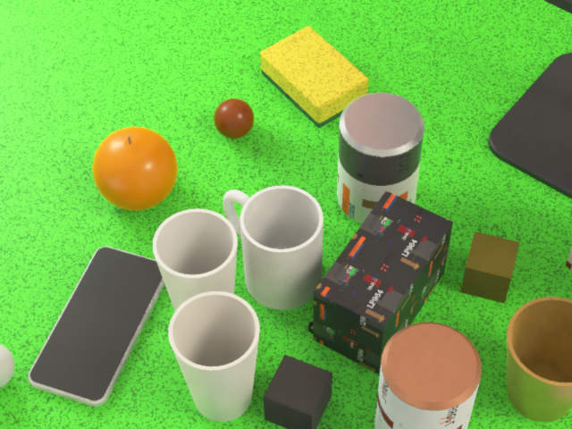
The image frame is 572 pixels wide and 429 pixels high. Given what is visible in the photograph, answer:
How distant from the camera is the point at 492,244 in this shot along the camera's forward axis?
0.957 meters

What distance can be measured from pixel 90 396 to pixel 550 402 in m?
0.373

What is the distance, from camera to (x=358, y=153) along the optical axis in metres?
0.940

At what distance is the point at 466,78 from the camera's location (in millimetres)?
1131

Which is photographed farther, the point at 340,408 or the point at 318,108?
the point at 318,108

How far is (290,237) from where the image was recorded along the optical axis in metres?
0.992

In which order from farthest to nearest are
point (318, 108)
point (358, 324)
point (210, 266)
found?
1. point (318, 108)
2. point (210, 266)
3. point (358, 324)

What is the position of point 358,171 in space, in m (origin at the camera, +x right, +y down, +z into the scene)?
(0.064, -0.038, 0.959)

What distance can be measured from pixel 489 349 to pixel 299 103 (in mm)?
320

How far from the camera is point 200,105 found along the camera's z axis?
3.659 feet

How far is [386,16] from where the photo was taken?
3.898ft

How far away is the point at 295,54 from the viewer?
111.2 cm

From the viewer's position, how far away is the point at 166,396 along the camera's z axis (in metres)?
0.919

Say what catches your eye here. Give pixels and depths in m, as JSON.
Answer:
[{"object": "phone", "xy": [98, 327], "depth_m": 0.950}, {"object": "cup", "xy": [196, 254], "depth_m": 0.933}]

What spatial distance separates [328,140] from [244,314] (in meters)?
0.284

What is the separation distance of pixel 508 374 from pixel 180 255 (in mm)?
287

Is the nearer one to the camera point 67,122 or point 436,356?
point 436,356

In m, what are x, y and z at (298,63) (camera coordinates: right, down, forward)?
(0.012, -0.152, 1.104)
